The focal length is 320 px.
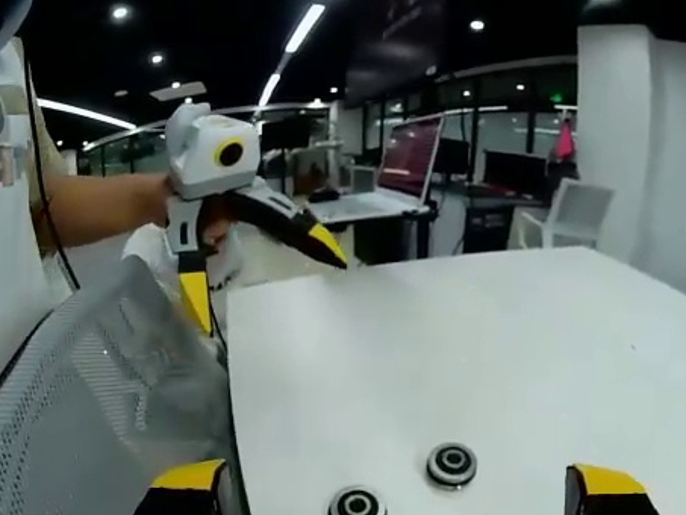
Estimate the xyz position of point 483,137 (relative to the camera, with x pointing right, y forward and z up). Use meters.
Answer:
(1.729, 3.664, 1.627)

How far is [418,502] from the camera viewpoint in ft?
0.634

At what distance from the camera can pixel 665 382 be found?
10.32 inches

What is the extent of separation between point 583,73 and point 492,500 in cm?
281.9

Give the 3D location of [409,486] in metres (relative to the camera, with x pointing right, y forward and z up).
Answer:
(0.048, 0.209, -0.187)

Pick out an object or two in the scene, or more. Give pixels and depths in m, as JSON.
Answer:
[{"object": "wheel", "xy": [356, 509], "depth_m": 0.177}]

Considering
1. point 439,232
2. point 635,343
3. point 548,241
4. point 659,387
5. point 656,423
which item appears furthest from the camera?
point 439,232

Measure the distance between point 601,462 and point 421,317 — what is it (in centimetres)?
33.6

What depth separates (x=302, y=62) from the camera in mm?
3784

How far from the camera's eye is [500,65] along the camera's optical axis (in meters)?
2.948

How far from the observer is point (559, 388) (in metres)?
0.299

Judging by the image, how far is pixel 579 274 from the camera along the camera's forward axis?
0.662 meters

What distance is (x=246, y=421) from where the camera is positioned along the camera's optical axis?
28.8cm

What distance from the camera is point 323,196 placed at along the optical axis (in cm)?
95.1

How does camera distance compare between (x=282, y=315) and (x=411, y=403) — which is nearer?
(x=411, y=403)

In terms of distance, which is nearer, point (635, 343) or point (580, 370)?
point (580, 370)

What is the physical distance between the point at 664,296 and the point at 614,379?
1.896 ft

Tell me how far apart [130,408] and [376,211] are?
626 mm
